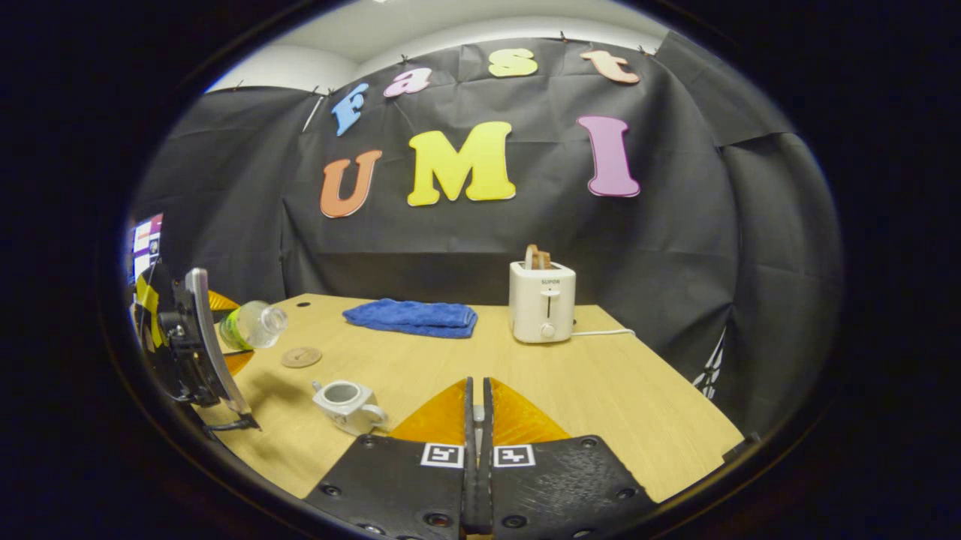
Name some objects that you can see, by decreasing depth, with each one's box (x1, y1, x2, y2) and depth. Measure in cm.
1. orange letter: [320, 150, 382, 218], 80.8 cm
2. yellow letter: [408, 122, 516, 206], 65.6 cm
3. blue towel: [343, 298, 477, 338], 56.0 cm
4. pink letter: [577, 116, 640, 197], 53.9 cm
5. white toaster: [509, 261, 576, 343], 45.1 cm
6. round wooden coaster: [281, 347, 321, 368], 34.9 cm
7. white mug: [312, 380, 388, 436], 18.2 cm

